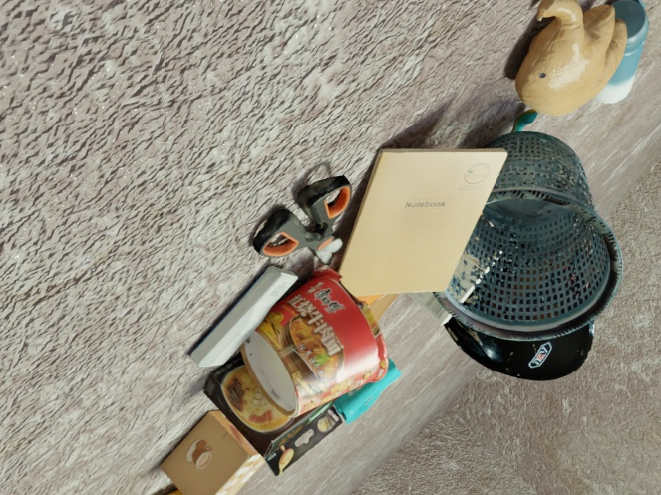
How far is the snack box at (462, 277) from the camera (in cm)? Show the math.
Edges: (476, 257), (427, 310)
Real span ~ 11.0 cm
Apparent span = sqrt((476 - 427)**2 + (310 - 257)**2) = 72 px
Focal length ~ 910 px
Depth = focal length * real span / apparent span = 910 * 11.0 / 72 = 139.0 cm
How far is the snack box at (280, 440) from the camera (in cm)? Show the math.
Edges: (233, 357), (312, 448)
Real span ~ 13.6 cm
Apparent span = sqrt((312 - 233)**2 + (448 - 357)**2) = 121 px
Depth = focal length * real span / apparent span = 910 * 13.6 / 121 = 102.3 cm
